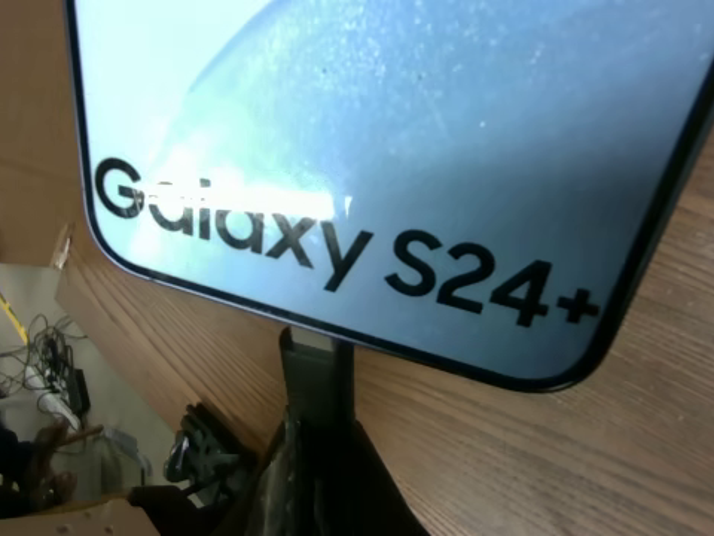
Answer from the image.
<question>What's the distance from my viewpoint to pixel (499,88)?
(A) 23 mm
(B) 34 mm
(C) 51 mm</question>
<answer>C</answer>
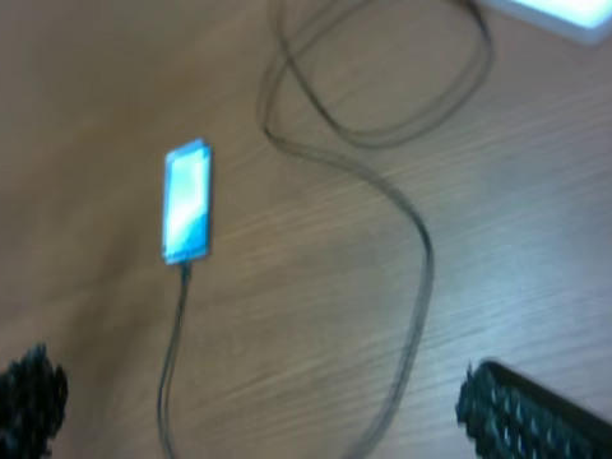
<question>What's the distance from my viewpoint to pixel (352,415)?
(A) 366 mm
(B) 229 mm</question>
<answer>A</answer>
